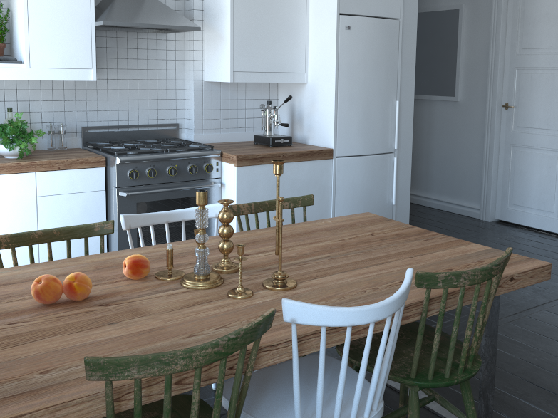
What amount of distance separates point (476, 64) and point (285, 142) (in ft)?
8.47

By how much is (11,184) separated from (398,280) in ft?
7.92

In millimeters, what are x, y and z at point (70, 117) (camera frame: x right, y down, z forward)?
(-1376, -604, 4163)

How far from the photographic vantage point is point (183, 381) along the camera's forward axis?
1503mm

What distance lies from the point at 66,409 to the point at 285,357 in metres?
0.55

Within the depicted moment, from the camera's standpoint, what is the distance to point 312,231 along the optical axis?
2758mm

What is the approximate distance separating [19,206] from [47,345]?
220cm

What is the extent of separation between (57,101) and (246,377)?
3.07 metres

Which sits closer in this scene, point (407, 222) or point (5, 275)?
point (5, 275)

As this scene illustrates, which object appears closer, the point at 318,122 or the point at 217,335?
the point at 217,335

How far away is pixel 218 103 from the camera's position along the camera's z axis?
459 cm

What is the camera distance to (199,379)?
4.64 ft

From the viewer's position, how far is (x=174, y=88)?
4.53m

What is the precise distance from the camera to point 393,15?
4.46 meters

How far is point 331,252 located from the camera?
2449 mm

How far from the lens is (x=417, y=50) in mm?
6546

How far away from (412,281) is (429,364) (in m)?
0.28

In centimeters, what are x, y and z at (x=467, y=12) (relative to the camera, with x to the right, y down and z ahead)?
(185, -193, 597)

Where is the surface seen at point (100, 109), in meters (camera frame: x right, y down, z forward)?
(-1.21, -0.68, 4.27)

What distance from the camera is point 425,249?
250 cm

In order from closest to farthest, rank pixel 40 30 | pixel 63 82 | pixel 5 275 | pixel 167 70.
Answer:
pixel 5 275 < pixel 40 30 < pixel 63 82 < pixel 167 70

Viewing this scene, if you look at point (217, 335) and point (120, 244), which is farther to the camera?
point (120, 244)

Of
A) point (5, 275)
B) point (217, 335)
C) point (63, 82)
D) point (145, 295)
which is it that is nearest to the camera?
point (217, 335)
